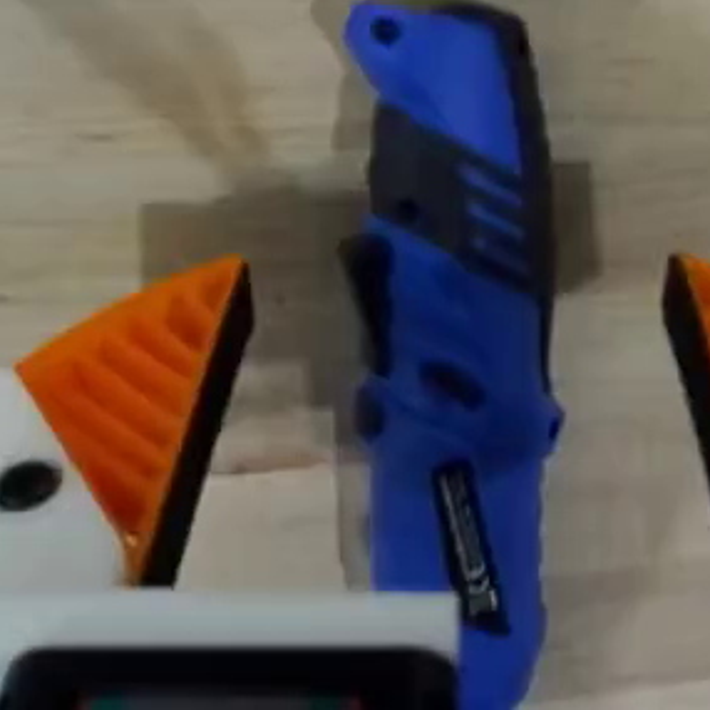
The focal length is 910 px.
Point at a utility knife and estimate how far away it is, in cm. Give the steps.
Pixel: (455, 413)
Endpoints: (365, 357), (548, 349)
Size in pixels = sqrt((548 - 365)^2 + (357 - 349)^2) = 183 px
True size: about 4.6 cm
Distance from the camera = focal length * true size / size in pixels = 910 * 4.6 / 183 = 22.9 cm
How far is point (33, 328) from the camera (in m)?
0.243
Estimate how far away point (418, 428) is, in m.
0.225
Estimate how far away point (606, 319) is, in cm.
26.7
